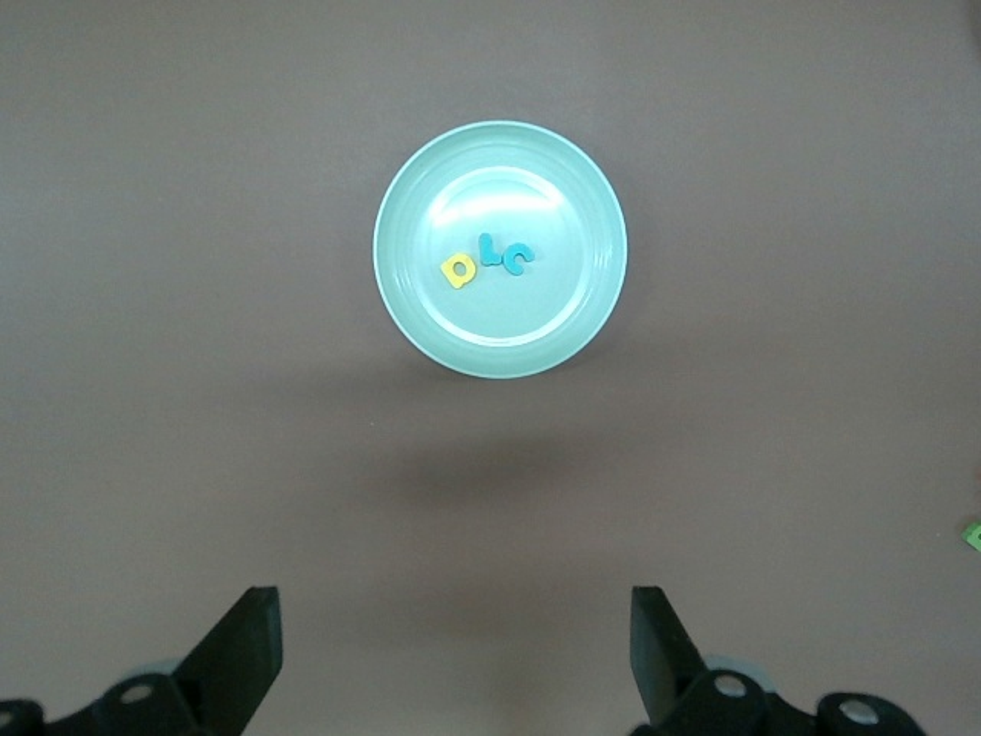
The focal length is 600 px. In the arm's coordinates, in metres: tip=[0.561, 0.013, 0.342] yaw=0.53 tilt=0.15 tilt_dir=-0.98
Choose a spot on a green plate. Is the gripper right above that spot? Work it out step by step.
Green plate: at (498, 333)
Spot straight below the gripper: (478, 356)
Error right in the image ≈ 0.017 m
Error up in the image ≈ 0.017 m
Image right, in the arm's axes = (cos(yaw), sin(yaw)) = (cos(0.53), sin(0.53)) = (0.863, 0.506)
Image up, in the arm's axes = (-sin(yaw), cos(yaw)) = (-0.506, 0.863)
Move = error right · image right + error up · image up = 0.017 · (0.863, 0.506) + 0.017 · (-0.506, 0.863) = (0.006, 0.023) m
New position = tip + move = (0.561, 0.013) + (0.006, 0.023) = (0.567, 0.036) m
Distance to move = √(0.006² + 0.023²) = 0.024 m
Lined up (within 0.02 m)? 0.024 ≥ 0.02, so no
